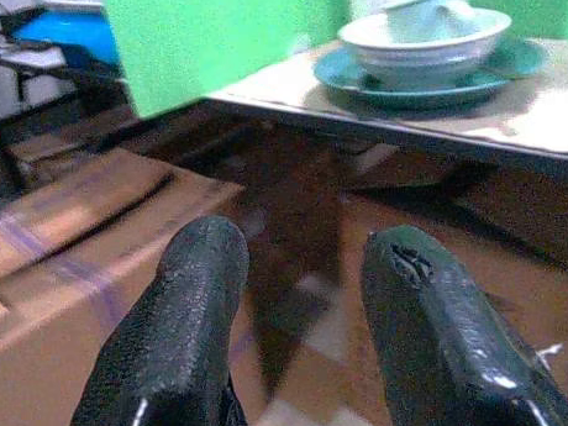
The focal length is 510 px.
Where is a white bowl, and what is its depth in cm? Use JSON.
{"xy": [410, 66], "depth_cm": 45.3}
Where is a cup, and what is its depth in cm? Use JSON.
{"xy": [440, 14], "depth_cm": 46.3}
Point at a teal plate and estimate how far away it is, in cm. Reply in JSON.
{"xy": [520, 59], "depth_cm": 48.5}
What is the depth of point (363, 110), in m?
0.482
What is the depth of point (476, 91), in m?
0.445
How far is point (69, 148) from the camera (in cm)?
122.2
